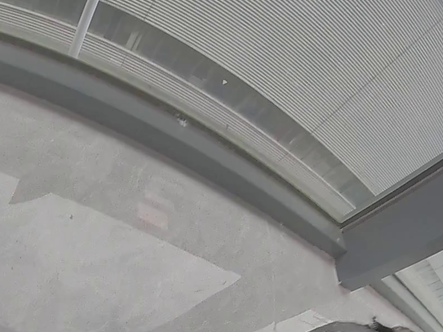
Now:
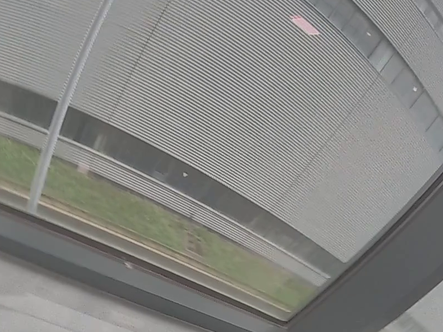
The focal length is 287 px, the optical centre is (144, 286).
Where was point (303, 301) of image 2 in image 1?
[365, 203]
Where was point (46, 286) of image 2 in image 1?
[84, 136]
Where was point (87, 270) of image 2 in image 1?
[134, 122]
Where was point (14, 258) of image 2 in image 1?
[46, 104]
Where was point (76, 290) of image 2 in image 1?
[119, 145]
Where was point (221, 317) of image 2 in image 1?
[279, 201]
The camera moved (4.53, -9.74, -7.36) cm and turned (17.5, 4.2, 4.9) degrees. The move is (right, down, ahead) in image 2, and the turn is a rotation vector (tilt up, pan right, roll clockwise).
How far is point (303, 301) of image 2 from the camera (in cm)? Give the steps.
Same point in image 1: (365, 203)
Lens distortion: too large to triangulate
Depth by eye ≈ 72.6 cm
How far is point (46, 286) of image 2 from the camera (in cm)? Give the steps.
Same point in image 1: (84, 136)
Lens distortion: too large to triangulate
Depth by eye ≈ 55.5 cm
